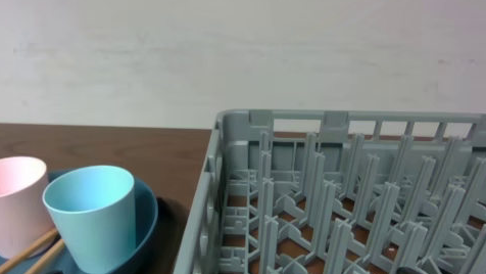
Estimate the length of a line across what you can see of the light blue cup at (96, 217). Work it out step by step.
Physical size ~ 6.6 cm
Opposite edges: (61, 235), (134, 199)
Size in pixels = sqrt((134 - 61)**2 + (235 - 199)**2) = 81 px
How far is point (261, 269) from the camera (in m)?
0.273
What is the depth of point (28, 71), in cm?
60.2
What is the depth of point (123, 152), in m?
0.540
